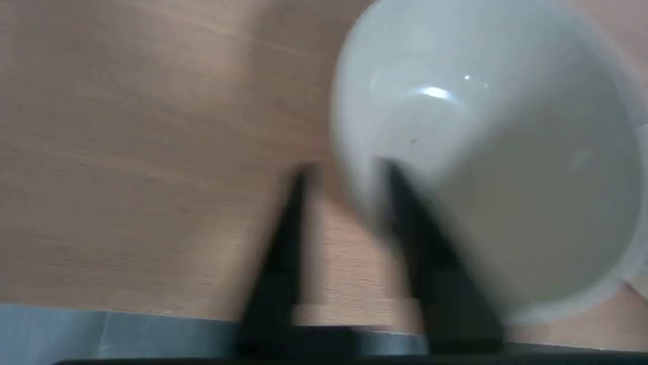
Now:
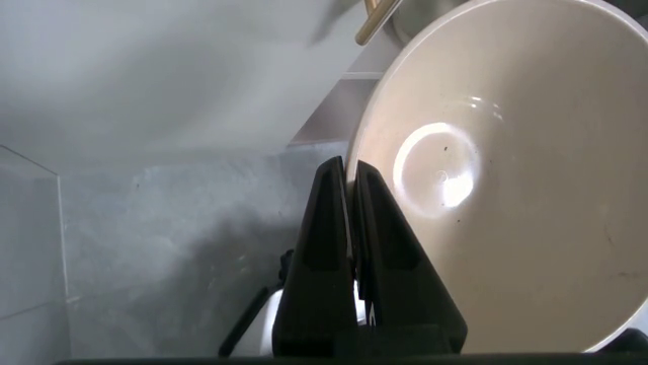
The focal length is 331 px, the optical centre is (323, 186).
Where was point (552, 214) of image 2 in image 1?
out of view
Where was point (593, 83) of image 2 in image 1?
out of view
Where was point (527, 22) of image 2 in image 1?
out of view
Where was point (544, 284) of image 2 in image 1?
out of view
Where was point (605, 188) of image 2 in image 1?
out of view
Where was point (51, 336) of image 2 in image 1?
out of view
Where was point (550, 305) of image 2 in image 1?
out of view
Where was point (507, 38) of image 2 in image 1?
out of view
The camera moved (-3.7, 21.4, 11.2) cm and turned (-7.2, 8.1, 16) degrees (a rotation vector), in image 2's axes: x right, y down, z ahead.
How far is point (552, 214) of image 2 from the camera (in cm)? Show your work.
In image 1: out of view, so can't triangulate
Depth ≈ 15.6 cm
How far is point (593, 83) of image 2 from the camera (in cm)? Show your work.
In image 1: out of view, so can't triangulate
Depth ≈ 13.5 cm
